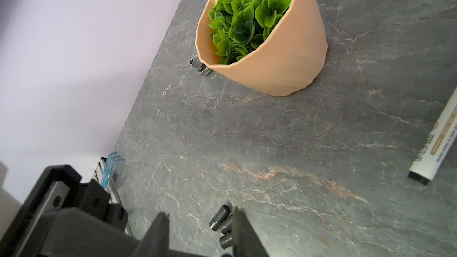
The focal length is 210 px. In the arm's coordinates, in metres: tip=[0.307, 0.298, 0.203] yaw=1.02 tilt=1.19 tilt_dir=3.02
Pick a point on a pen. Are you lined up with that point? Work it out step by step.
Pen: at (423, 167)
Spot straight below the gripper: (338, 230)
Offset right in the image ≈ 0.079 m
Offset up in the image ≈ 0.039 m
Image right, in the arm's axes = (cos(yaw), sin(yaw)) = (cos(1.02), sin(1.02)) = (0.523, 0.852)
Image up, in the arm's axes = (-sin(yaw), cos(yaw)) = (-0.852, 0.523)
Move = offset right × image right + offset up × image up = 0.079 × (0.523, 0.852) + 0.039 × (-0.852, 0.523) = (0.008, 0.088) m
New position = tip + move = (0.307, 0.298) + (0.008, 0.088) = (0.315, 0.386) m
Distance to move = √(0.008² + 0.088²) = 0.088 m
Lined up (within 0.02 m)? 0.088 ≥ 0.02, so no
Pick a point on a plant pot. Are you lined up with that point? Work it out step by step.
Plant pot: at (284, 65)
Spot straight below the gripper: (338, 230)
Offset right in the image ≈ 0.015 m, after correcting for the viewing angle (in raw pixels, the point is left of the landing spot)
Offset up in the image ≈ 0.138 m
Image right, in the arm's axes = (cos(yaw), sin(yaw)) = (cos(1.02), sin(1.02)) = (0.523, 0.852)
Image up, in the arm's axes = (-sin(yaw), cos(yaw)) = (-0.852, 0.523)
Move = offset right × image right + offset up × image up = 0.015 × (0.523, 0.852) + 0.138 × (-0.852, 0.523) = (-0.110, 0.085) m
New position = tip + move = (0.307, 0.298) + (-0.110, 0.085) = (0.197, 0.383) m
Distance to move = √((-0.110)² + 0.085²) = 0.139 m
Lined up (within 0.02 m)? 0.139 ≥ 0.02, so no
